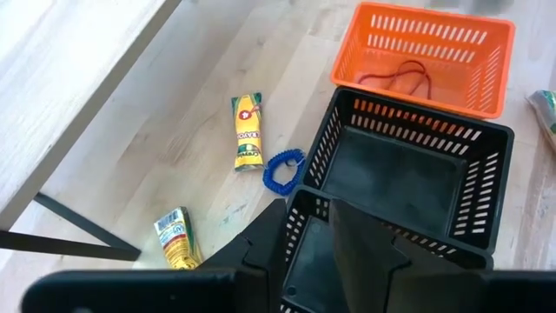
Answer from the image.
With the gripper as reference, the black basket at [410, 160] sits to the right.
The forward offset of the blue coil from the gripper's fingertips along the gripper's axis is 20 cm.
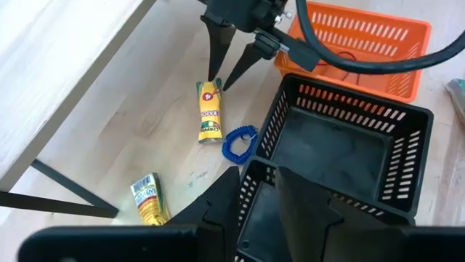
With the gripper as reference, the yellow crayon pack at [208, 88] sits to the left.
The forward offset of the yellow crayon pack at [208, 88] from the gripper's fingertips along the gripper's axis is 23 cm.
